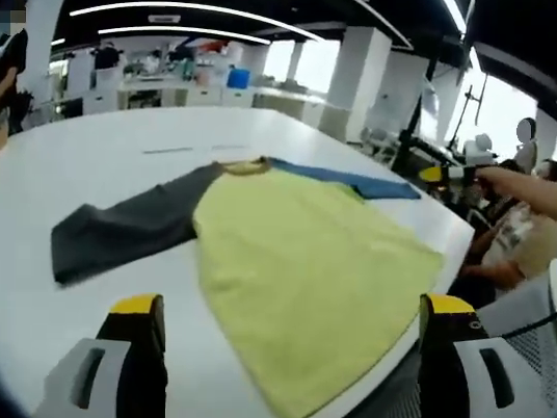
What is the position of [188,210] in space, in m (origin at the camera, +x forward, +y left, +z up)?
(0.303, 0.131, -0.003)

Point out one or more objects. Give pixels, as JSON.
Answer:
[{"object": "white table", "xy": [11, 241]}]

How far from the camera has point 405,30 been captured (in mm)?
2766

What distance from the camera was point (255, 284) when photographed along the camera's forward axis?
226 mm

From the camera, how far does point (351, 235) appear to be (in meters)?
0.34

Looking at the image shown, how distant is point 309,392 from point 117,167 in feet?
1.59

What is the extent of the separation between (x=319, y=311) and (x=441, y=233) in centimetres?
38.4

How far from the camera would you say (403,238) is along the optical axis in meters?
0.35

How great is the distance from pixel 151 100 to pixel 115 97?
271.8 cm

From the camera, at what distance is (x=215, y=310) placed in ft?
0.62

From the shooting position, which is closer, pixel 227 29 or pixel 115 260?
pixel 115 260

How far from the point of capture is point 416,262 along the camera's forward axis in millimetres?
302

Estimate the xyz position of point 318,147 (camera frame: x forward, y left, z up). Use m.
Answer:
(0.731, -0.137, 0.213)

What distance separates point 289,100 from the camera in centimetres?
301.5

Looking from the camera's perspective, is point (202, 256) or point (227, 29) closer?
point (202, 256)

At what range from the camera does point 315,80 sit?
15.891 ft

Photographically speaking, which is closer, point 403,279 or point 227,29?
point 403,279

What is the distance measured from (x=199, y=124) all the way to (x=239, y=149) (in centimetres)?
27.3
